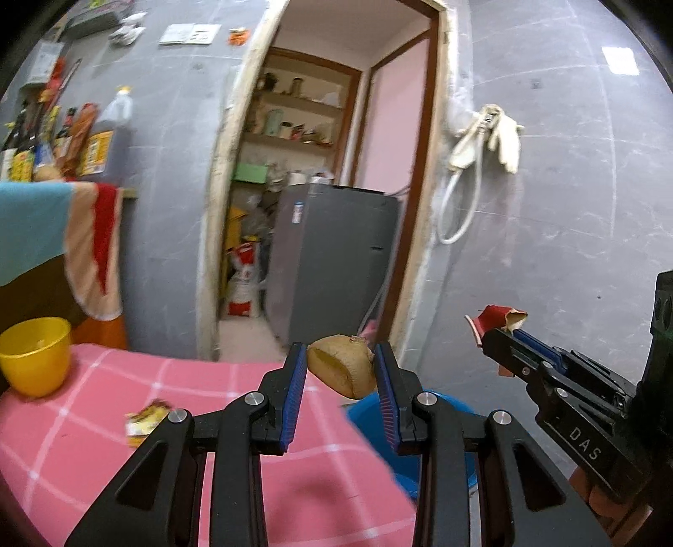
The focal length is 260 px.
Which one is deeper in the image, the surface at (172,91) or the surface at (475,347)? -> surface at (475,347)
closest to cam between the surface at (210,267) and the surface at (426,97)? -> surface at (210,267)
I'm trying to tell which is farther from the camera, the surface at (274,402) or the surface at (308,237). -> surface at (308,237)
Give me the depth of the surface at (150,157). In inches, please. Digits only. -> 18.8
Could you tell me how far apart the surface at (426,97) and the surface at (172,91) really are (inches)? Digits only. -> 36.9
